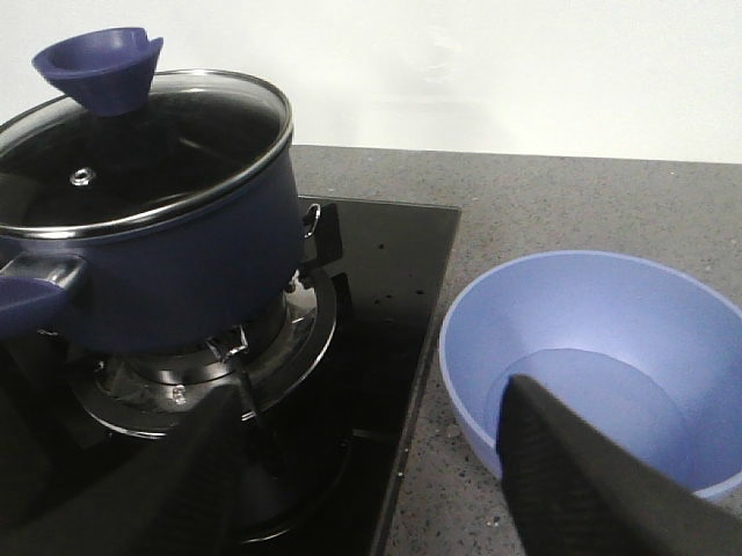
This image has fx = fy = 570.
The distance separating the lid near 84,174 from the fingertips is 8.7 inches.
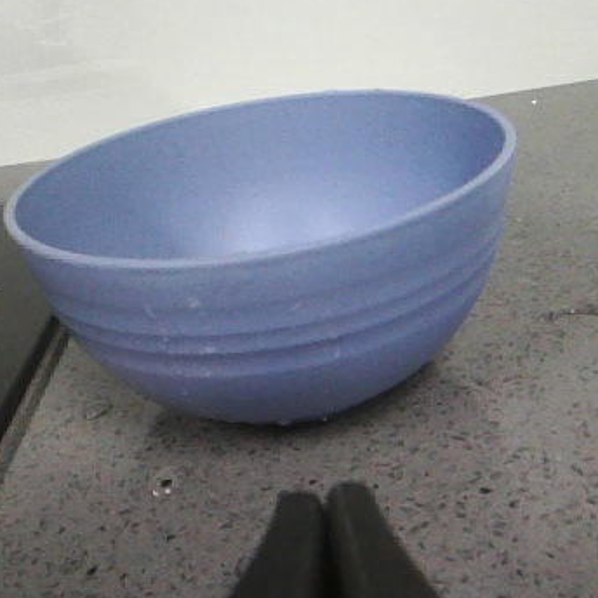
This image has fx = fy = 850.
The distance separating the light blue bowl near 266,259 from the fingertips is 3.7 inches.
